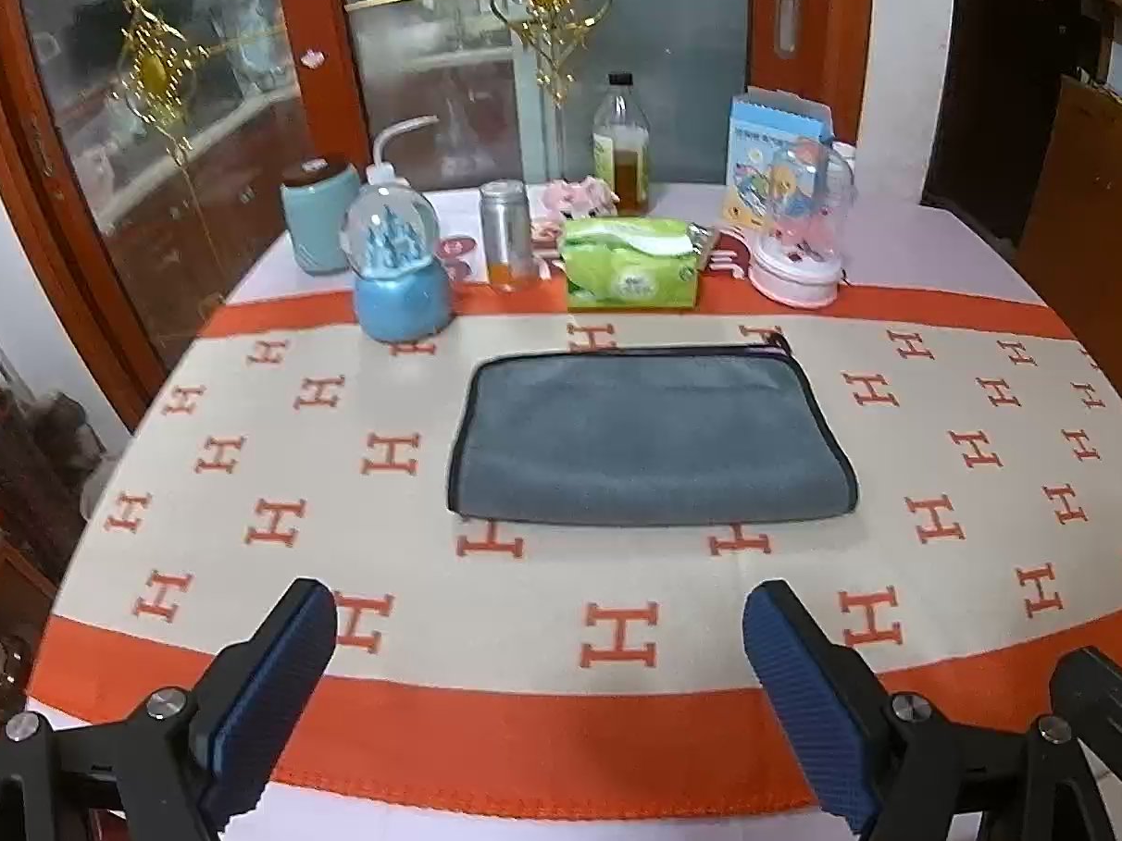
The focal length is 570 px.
Please compare the blue snow globe and the cream cloth and say which is nearer to the camera. Answer in a sentence.
Answer: Pretty sure it's the cream cloth.
Find the distance between the bottle and the camera. Answer in a sentence.
Answer: That's 25.9 inches.
Not the length, the width: how wide is the green tissue pack? Tell me briefly.
Answer: Looks like 5.5 inches.
Looking at this photo, what's the depth of the green tissue pack? Answer in a sentence.
Answer: The depth is 21.1 inches.
Which of the two, the can or the grey towel, is further from the camera? Answer in a sentence.
Answer: I'd go with the can.
